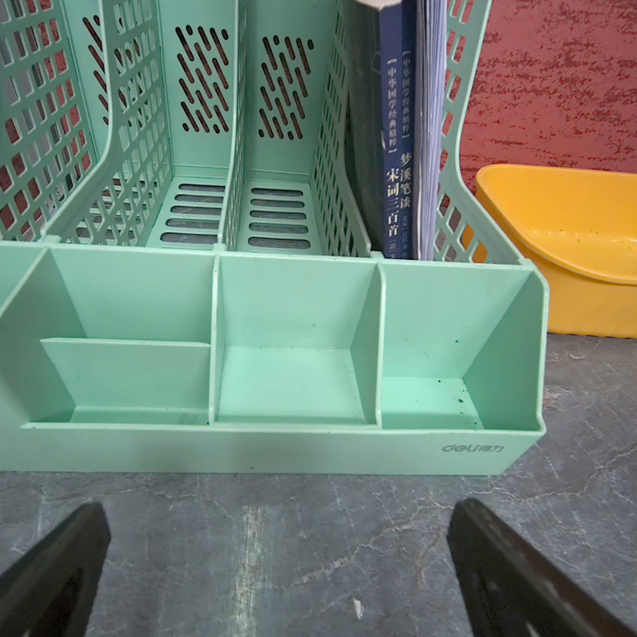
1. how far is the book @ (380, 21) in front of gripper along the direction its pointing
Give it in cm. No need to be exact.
Still 9 cm.
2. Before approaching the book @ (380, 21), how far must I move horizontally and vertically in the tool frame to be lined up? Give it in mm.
In gripper coordinates, pointing the fingers straight at the book @ (380, 21) calls for a shift of 35 mm right and 117 mm up.
